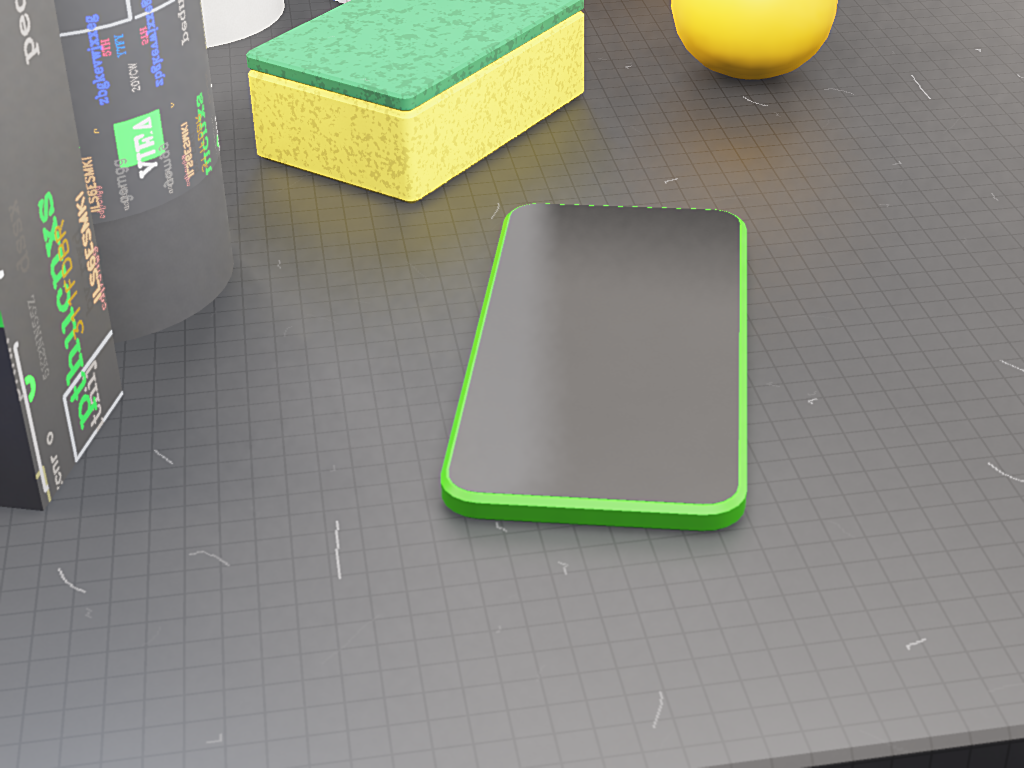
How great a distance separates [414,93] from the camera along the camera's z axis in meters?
0.558

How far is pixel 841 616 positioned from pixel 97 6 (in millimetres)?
250

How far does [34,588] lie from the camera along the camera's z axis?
41.4cm

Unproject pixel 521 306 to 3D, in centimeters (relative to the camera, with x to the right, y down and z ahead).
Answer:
(0.3, -2.3, 50.5)

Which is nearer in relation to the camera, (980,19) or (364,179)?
(364,179)

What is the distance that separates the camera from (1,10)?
0.393 m

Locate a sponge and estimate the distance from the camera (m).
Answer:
[412, 87], 0.561 m

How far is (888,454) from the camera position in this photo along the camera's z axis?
1.486 feet

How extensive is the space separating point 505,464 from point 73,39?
0.162 metres

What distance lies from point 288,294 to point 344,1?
0.246 m

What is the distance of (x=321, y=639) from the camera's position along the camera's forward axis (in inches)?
15.61

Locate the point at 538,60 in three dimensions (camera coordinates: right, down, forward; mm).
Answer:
(10, -116, 615)

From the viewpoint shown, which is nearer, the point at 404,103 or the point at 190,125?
the point at 190,125

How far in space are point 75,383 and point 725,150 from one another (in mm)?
261

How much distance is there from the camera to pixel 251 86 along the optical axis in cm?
59.4

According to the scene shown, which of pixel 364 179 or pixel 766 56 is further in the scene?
pixel 766 56

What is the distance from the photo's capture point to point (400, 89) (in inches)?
22.03

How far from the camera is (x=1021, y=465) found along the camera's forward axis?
448mm
